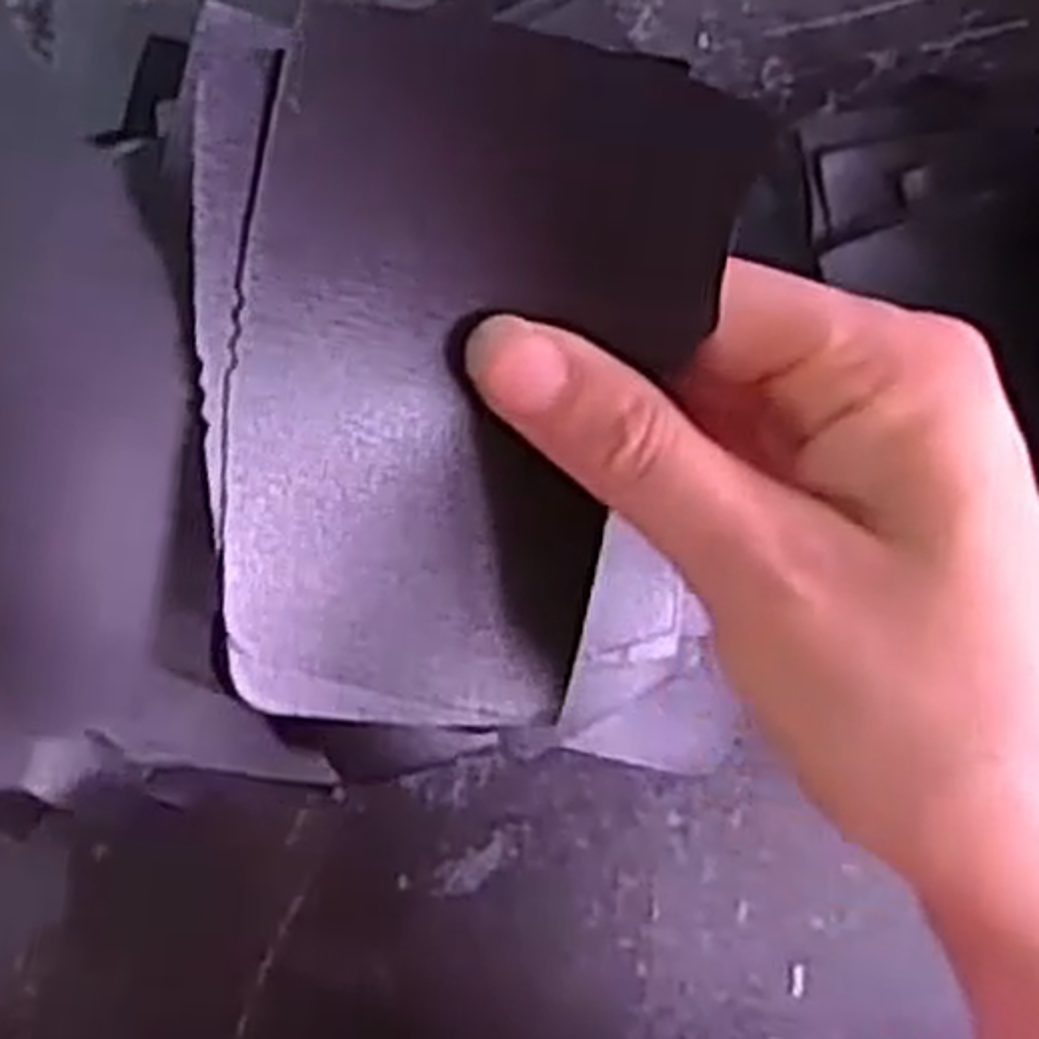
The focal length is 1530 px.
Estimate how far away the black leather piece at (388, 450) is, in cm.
23.5
